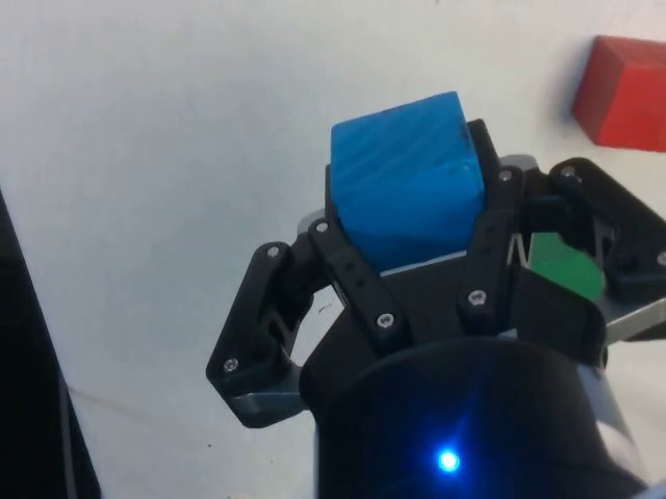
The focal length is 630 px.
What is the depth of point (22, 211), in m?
0.471
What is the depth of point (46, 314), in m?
0.532
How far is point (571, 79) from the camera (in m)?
0.399
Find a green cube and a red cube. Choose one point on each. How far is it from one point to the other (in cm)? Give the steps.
Green cube: at (566, 265), depth ≈ 42.4 cm
Red cube: at (622, 94), depth ≈ 35.4 cm
Offset across the image ≈ 9.6 cm
Depth offset = 42.4 − 35.4 = 7.0 cm
Total distance = √(offset across the image² + depth offset²) = √(9.6² + 7.0²) = 11.9 cm
